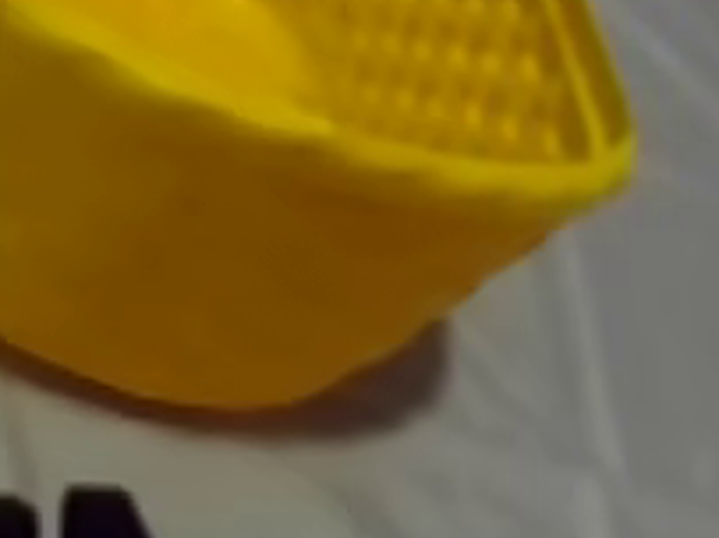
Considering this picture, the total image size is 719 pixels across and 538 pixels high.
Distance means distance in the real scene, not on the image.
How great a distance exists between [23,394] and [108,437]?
0.023 metres

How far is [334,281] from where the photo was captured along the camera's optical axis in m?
0.289

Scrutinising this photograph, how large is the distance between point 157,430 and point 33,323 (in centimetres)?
4.6

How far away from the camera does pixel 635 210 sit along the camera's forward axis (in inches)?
19.53

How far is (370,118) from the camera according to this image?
1.364 ft

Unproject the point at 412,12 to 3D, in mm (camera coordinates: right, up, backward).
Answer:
(17, 77, -415)

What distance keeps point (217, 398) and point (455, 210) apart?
8.4 cm

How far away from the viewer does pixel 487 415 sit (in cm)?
39.0

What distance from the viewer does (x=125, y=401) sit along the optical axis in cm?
33.2

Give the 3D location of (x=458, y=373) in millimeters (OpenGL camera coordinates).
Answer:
(29, -30, -397)

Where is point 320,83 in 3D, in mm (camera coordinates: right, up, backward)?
(-12, 58, -432)

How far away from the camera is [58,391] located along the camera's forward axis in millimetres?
323

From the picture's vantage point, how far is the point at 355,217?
0.271 metres

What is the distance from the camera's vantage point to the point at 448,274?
0.988 feet

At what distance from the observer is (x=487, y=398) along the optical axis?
0.395m
